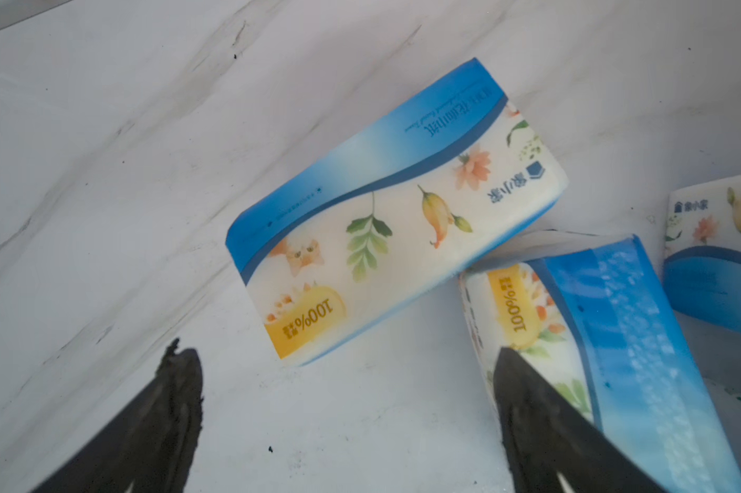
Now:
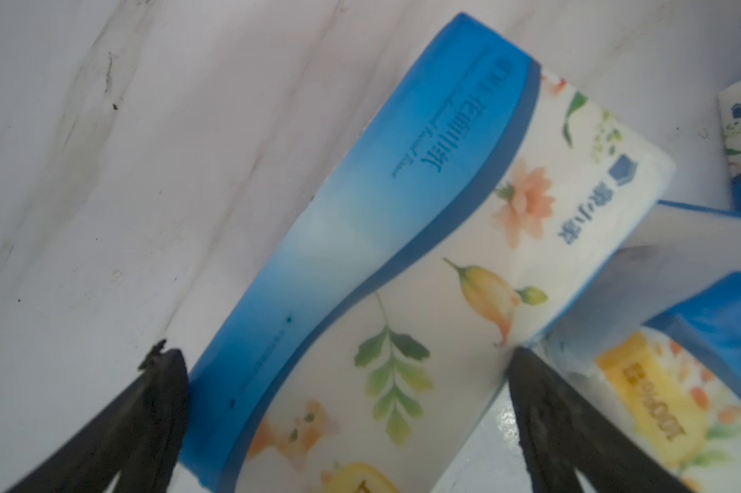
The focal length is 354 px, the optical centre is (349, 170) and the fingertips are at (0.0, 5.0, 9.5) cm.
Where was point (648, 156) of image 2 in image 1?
[553, 168]
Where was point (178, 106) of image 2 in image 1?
[276, 71]
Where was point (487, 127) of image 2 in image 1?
[466, 121]
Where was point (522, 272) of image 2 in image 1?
[459, 206]
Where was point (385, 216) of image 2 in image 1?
[393, 151]
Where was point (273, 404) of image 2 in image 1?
[293, 232]
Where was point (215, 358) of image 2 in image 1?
[267, 199]
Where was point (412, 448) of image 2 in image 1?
[364, 287]
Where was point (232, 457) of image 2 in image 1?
[260, 252]
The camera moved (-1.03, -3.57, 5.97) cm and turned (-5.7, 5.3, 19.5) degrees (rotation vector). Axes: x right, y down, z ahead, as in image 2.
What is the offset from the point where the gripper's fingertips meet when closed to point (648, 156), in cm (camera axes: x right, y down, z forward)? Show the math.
In image 1: (553, 168)
Lens distortion: small
Without the rotation = (553, 168) rotated by (5.7, -5.3, -19.5) degrees = (497, 74)
Disparity in x = 497 - 648 = -151 px
Pixels from centre = 497 - 349 = 148 px
Depth = (focal length * move right - pixels from centre * move ahead) / disparity = (354 * (-1.03) - 148 * 5.97) / (-151) = (-364.62 - 883.56) / (-151) = -1248.18 / (-151) = 8.3 cm
Right of the camera = (x - centre x) * depth / focal length = (648 - 349) * 8.3 / 354 = 7.0 cm
Down from the camera = (y - centre y) * depth / focal length = (156 - 170) * 8.3 / 354 = -0.3 cm
From the fingertips = (right, down, depth) - fingertips = (7.0, -0.3, 8.3) - (0.0, 5.0, 9.5) = (7.0, -5.3, -1.2) cm
Is that point where the fingertips would close? no
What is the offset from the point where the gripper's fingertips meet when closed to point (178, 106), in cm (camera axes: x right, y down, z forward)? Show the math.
In image 1: (276, 71)
Lens distortion: small, but non-square pixels can throw off triangulation
Estimated depth ≈ 18.6 cm
Right of the camera ≈ -9.0 cm
Down from the camera ≈ -3.1 cm
From the fingertips = (right, down, depth) - fingertips = (-9.0, -3.1, 18.6) - (0.0, 5.0, 9.5) = (-9.0, -8.1, 9.1) cm
Is that point where the fingertips would close? no
